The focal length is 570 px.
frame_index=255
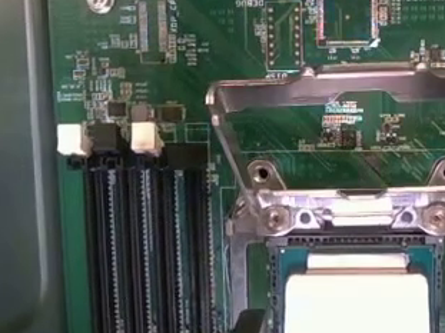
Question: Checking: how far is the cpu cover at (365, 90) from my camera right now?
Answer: The distance from the camera to the cpu cover at (365, 90) is 16.0 cm.

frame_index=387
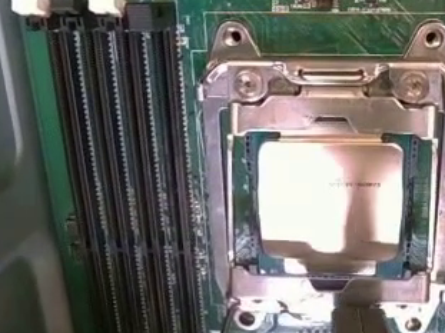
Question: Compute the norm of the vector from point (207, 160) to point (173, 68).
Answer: The vector from point (207, 160) to point (173, 68) has a length of 2.9 cm.

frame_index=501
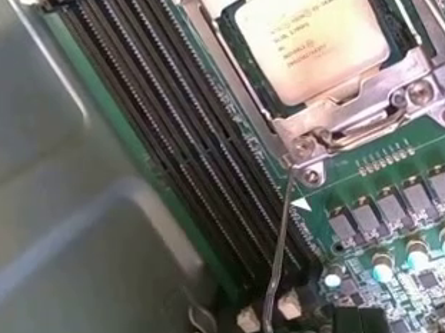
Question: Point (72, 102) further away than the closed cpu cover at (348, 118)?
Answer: yes

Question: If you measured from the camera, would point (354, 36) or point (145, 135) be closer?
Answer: Between point (354, 36) and point (145, 135), the lens is nearest to point (354, 36).

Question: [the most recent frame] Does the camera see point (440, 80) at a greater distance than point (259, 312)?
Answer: no

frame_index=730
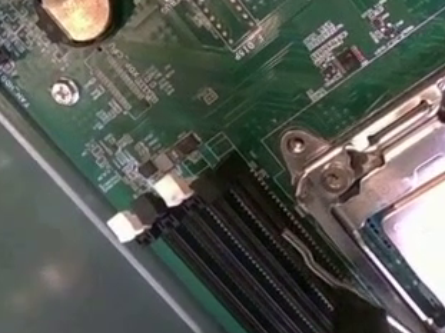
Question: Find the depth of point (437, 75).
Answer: In camera coordinates, point (437, 75) has a depth of 13.3 cm.

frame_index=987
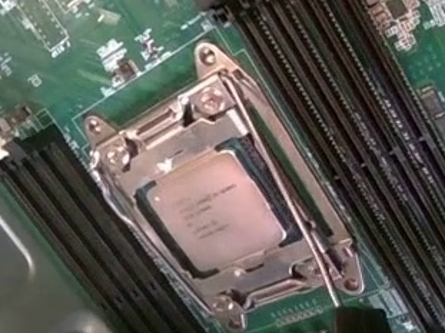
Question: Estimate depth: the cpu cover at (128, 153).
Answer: The z-distance from the camera to the cpu cover at (128, 153) is 20.8 cm.

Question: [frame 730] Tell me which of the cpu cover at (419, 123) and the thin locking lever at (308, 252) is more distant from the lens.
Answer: Of the cpu cover at (419, 123) and the thin locking lever at (308, 252), the one with the larger depth is the thin locking lever.

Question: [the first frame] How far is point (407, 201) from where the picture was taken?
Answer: The distance from the camera to point (407, 201) is 15.6 cm.

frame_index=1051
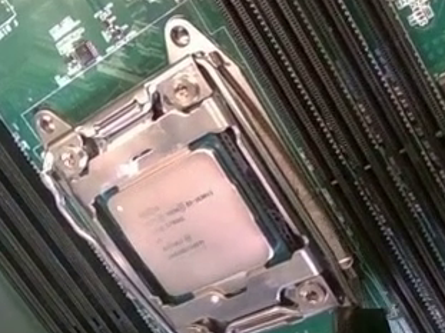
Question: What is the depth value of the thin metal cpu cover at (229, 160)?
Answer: Along the camera's viewing axis, the thin metal cpu cover at (229, 160) is 15.7 cm out.

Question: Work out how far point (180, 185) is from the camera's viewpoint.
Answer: In this image, the depth of point (180, 185) is roughly 16.4 cm.

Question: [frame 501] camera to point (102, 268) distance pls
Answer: Point (102, 268) appears at a camera distance of 20.6 cm.

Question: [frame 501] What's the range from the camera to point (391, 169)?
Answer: Point (391, 169) has a depth from the camera of 19.9 cm.

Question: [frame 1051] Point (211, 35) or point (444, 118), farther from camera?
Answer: Comparing point (444, 118) and point (211, 35), the more distant object is point (211, 35).

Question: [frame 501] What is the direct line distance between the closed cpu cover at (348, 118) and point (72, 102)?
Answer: A string stretched from the closed cpu cover at (348, 118) to point (72, 102) would measure 10.5 cm.

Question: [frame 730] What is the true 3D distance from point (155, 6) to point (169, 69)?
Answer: Point (169, 69) lies at a distance from point (155, 6) of about 1.7 cm.

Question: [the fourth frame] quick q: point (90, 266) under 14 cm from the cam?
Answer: no

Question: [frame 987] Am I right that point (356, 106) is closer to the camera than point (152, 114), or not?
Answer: yes

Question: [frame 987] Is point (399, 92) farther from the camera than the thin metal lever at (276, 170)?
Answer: no

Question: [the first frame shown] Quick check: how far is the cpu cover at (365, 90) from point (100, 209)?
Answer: The estimated distance from point (100, 209) to the cpu cover at (365, 90) is 8.6 cm.

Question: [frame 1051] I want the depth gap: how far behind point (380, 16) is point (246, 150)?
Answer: Point (246, 150) sits deeper in the scene than point (380, 16), by 2.6 cm.

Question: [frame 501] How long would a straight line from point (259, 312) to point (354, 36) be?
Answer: distance from point (259, 312) to point (354, 36) is roughly 11.6 cm

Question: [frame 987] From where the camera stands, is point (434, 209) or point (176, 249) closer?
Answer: From the camera's viewpoint, the closer of point (434, 209) and point (176, 249) is point (434, 209).

